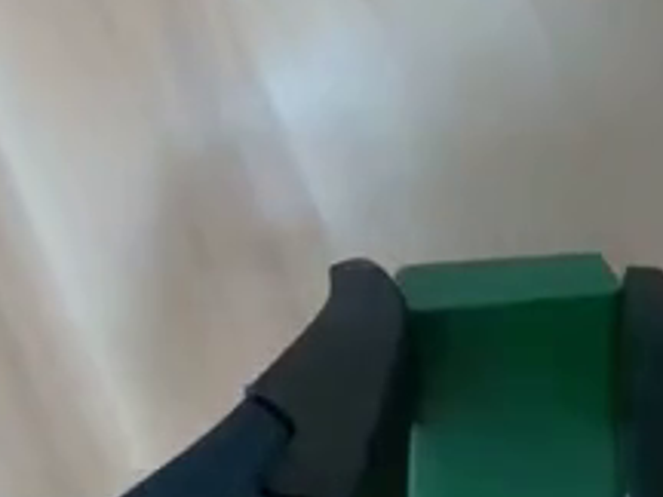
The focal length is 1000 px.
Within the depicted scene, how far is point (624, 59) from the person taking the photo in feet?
0.483

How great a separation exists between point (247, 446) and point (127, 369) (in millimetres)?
103

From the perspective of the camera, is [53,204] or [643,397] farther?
[53,204]

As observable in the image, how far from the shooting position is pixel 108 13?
0.518ft

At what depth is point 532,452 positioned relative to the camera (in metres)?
0.101

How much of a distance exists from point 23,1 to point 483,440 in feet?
0.345

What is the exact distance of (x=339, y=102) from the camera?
155 millimetres

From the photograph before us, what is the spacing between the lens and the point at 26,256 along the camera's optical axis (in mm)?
167

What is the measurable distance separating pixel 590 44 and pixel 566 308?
0.213 ft

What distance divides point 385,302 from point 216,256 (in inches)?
2.76

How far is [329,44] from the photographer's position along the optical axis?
0.154m

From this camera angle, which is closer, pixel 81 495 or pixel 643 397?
pixel 643 397

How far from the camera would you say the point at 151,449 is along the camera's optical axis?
170mm

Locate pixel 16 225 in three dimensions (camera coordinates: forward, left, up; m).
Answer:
(0.166, 0.051, 0.004)

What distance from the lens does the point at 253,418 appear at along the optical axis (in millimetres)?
73

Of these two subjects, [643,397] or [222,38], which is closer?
[643,397]

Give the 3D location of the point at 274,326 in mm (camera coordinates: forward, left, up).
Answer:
(163, 9, -12)

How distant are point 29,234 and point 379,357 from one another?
3.91 inches

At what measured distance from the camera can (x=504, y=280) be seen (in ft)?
0.340

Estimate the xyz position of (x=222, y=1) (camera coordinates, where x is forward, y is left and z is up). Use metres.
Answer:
(0.155, 0.017, 0.039)
